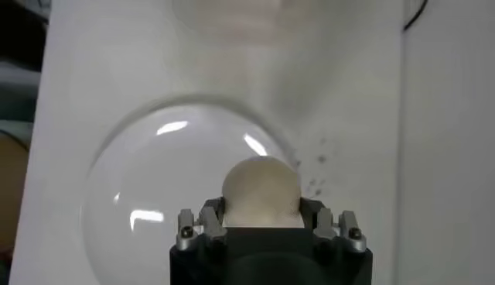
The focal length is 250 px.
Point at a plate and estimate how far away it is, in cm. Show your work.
Pixel: (139, 186)
Opposite edges: (92, 262), (234, 112)
Span in pixels = sqrt((234 - 92)**2 + (262 - 112)**2) = 207 px
Real span ~ 28.2 cm
Distance from the camera = focal length * real span / span in pixels = 250 * 28.2 / 207 = 34.1 cm
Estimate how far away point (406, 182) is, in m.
0.422
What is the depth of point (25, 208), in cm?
33.5
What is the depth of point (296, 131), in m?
0.396
